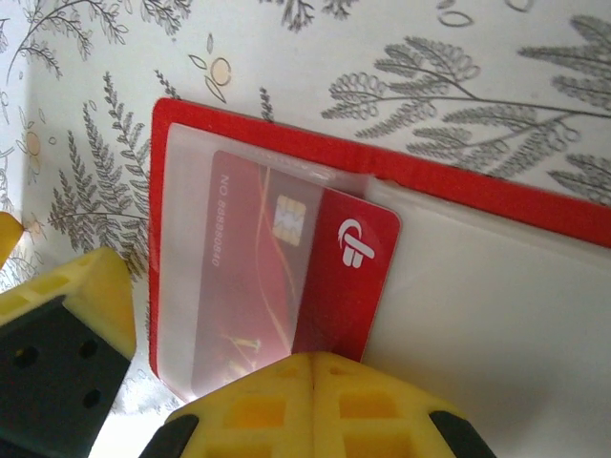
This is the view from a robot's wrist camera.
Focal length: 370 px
Going by depth from the camera, is the red credit card at (348, 277) the nearer one relative to pixel (546, 216)?
Answer: no
What depth would a depth sensor at the camera report for the card holder at (458, 184)? Report lengths in inches. Use a full sentence.
Answer: Looking through the camera, the card holder at (458, 184) is about 2.9 inches away.
Is pixel (306, 390) less than 5.8 inches away from where the picture was taken?
Answer: yes
